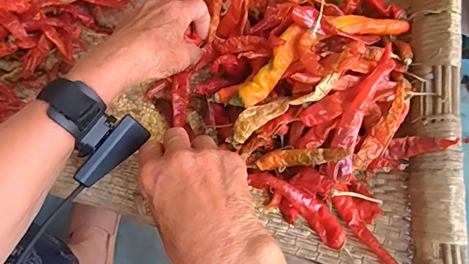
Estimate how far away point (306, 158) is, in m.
0.320
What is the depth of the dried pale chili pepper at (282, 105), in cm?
32.7
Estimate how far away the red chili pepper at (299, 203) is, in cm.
33.3
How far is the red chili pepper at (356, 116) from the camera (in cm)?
30.9
